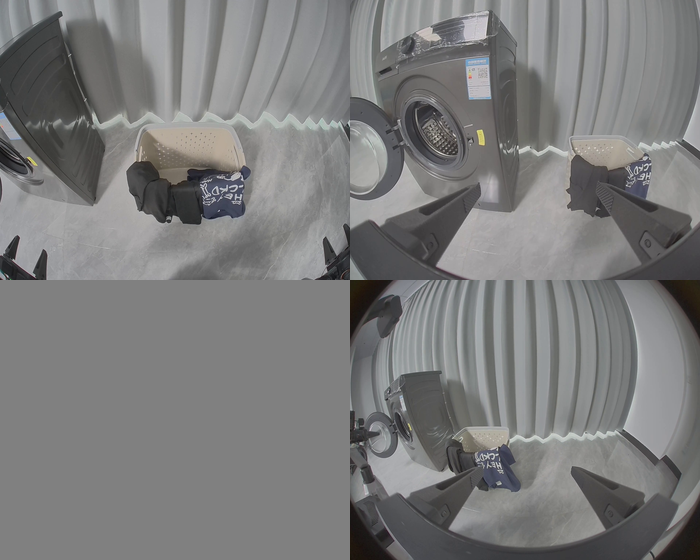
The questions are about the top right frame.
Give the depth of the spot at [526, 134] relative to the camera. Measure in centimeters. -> 106.2 centimeters.
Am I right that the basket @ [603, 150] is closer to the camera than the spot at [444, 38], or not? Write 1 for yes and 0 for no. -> 0
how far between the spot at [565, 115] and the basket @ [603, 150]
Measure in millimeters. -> 397 millimeters.
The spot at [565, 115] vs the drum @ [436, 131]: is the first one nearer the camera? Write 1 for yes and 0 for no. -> 0
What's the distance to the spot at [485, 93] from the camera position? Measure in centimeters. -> 31.1 centimeters.
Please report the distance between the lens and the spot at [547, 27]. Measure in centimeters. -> 57.6 centimeters.
